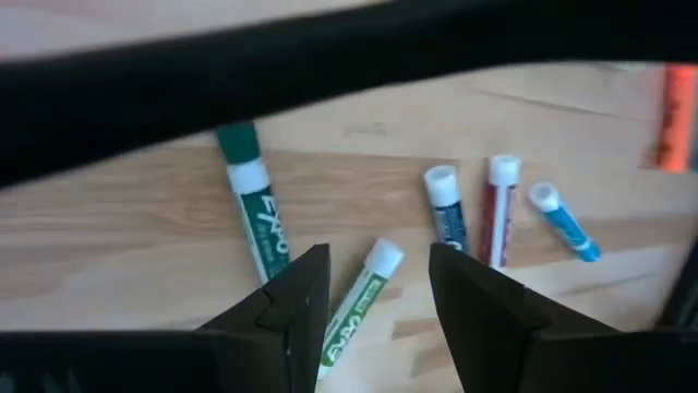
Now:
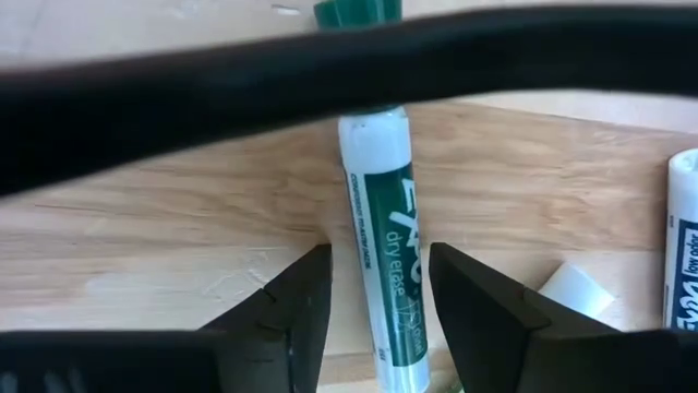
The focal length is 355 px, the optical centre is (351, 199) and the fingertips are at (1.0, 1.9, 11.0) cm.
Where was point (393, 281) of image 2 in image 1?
[265, 252]
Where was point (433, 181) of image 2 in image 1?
[288, 194]
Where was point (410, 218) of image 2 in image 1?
[271, 216]
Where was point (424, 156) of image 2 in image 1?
[279, 182]
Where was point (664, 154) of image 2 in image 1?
[420, 170]
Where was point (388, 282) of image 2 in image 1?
[265, 251]
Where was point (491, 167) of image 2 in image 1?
[320, 185]
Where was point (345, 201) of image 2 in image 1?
[235, 211]
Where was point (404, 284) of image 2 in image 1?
[273, 253]
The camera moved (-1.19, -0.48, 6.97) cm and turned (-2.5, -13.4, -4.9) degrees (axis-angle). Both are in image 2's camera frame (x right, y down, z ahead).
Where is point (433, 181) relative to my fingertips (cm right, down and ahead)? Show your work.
Match in image 1: (288, 194)
Lens distortion: small
Without the rotation = (288, 194) rotated by (2.5, 13.4, 4.9) degrees = (373, 177)
Parallax in x = 373 − 433 = -60 px
Pixels from centre = 373 − 351 = 22 px
Depth = (focal length × move right − pixels from centre × move ahead) / parallax = (355 × (-1.19) − 22 × 6.97) / (-60) = (-422.45 − 153.34) / (-60) = -575.79 / (-60) = 9.6 cm
Right of the camera = (x − centre x) × depth / focal length = (433 − 351) × 9.6 / 355 = 2.2 cm
Down from the camera = (y − centre y) × depth / focal length = (181 − 199) × 9.6 / 355 = -0.5 cm
Offset = (right, down, depth) − fingertips = (2.2, -0.5, 9.6) − (1.0, 1.9, 11.0) = (1.2, -2.4, -1.4) cm
Would closing now pinch that exact spot? no
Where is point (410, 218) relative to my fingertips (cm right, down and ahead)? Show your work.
Match in image 1: (271, 216)
Lens distortion: small
Without the rotation = (271, 216) rotated by (2.5, 13.4, 4.9) degrees = (355, 197)
Parallax in x = 355 − 410 = -55 px
Pixels from centre = 355 − 351 = 4 px
Depth = (focal length × move right − pixels from centre × move ahead) / parallax = (355 × (-1.19) − 4 × 6.97) / (-55) = (-422.45 − 27.88) / (-55) = -450.33 / (-55) = 8.2 cm
Right of the camera = (x − centre x) × depth / focal length = (410 − 351) × 8.2 / 355 = 1.4 cm
Down from the camera = (y − centre y) × depth / focal length = (218 − 199) × 8.2 / 355 = 0.4 cm
Offset = (right, down, depth) − fingertips = (1.4, 0.4, 8.2) − (1.0, 1.9, 11.0) = (0.4, -1.5, -2.8) cm
Would closing now pinch that exact spot? no
